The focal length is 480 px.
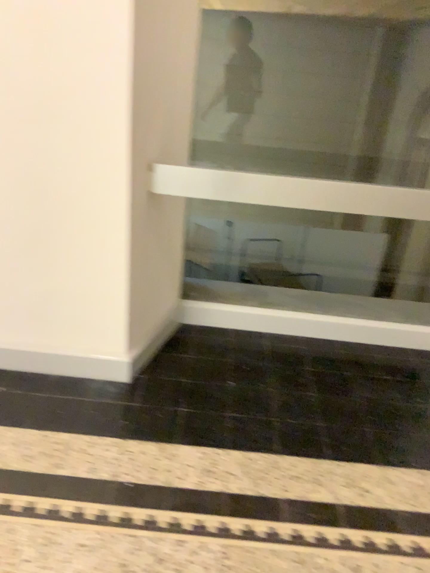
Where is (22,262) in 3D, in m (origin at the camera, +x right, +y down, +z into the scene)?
(-0.81, -0.10, 1.98)

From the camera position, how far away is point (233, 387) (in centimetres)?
222

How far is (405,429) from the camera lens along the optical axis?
2.04 meters

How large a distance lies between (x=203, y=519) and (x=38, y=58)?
1.66 meters

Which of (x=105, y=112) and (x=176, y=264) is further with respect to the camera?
(x=176, y=264)

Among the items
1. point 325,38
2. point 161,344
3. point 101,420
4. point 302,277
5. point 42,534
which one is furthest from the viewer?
point 302,277

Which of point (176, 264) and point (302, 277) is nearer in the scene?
point (176, 264)

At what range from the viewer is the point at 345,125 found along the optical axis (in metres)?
2.23

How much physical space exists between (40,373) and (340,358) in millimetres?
1501

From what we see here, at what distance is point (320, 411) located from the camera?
2.11 meters

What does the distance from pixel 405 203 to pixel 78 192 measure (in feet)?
4.31

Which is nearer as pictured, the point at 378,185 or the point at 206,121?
the point at 378,185

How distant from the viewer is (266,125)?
7.42 feet

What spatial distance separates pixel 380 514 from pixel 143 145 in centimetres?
161

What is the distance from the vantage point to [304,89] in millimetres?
2184

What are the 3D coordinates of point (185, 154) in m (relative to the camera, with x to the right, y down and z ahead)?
(-0.14, -0.62, 2.27)

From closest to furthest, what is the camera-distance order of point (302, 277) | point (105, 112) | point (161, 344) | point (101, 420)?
point (105, 112) < point (101, 420) < point (161, 344) < point (302, 277)

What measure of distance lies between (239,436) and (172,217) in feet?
3.37

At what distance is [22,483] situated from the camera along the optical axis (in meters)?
1.62

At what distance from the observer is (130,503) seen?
1593mm

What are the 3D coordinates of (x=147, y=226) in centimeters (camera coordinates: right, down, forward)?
(-30, -26, 209)

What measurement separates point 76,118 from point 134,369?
43.7 inches

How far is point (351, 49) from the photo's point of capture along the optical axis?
209cm
